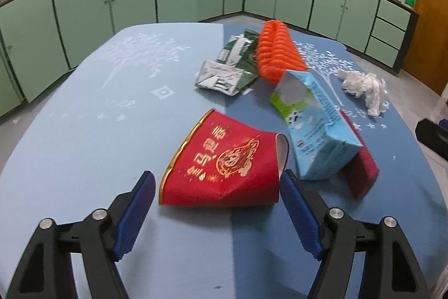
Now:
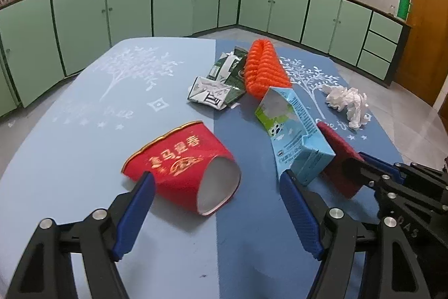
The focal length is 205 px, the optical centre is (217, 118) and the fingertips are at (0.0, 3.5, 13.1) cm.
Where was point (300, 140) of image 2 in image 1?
[323, 129]
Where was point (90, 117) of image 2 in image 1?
[90, 110]
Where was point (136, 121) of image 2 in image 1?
[139, 111]
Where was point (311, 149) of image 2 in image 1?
[336, 139]
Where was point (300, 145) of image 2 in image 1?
[323, 135]
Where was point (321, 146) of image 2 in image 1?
[347, 135]
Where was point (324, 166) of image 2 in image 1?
[350, 158]
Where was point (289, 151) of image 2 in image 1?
[310, 141]
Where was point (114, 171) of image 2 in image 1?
[117, 166]
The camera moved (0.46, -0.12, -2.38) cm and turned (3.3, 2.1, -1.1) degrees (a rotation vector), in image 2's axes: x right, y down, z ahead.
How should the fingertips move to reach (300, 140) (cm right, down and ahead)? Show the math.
In image 1: (323, 129)
Lens distortion: too large to triangulate
Estimated depth ≈ 17.7 cm
Right of the camera ≈ 7.7 cm
Down from the camera ≈ 2.1 cm
From the fingertips = (right, down, depth) - fingertips = (7.7, 2.1, 17.7) - (0.0, 3.5, 13.1) = (7.7, -1.4, 4.6) cm
Would the fingertips close on that exact spot? no
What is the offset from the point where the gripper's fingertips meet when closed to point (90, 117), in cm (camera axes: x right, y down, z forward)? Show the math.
In image 1: (90, 110)
Lens distortion: significant, but it mostly cancels in the depth
Without the rotation = (90, 110) rotated by (-3.3, -2.1, 1.1) degrees = (80, 119)
Disparity in x = 80 - 90 = -10 px
Pixels from centre = 80 - 217 = -137 px
Depth = (focal length × move right - pixels from centre × move ahead) / disparity = (205 × 0.46 - (-137) × (-2.38)) / (-10) = (94.3 - 326.06) / (-10) = -231.76 / (-10) = 23.2 cm
Right of the camera ≈ -16.7 cm
Down from the camera ≈ 0.0 cm
From the fingertips = (right, down, depth) - fingertips = (-16.7, 0.0, 23.2) - (0.0, 3.5, 13.1) = (-16.7, -3.5, 10.1) cm
Would the fingertips close on that exact spot? no
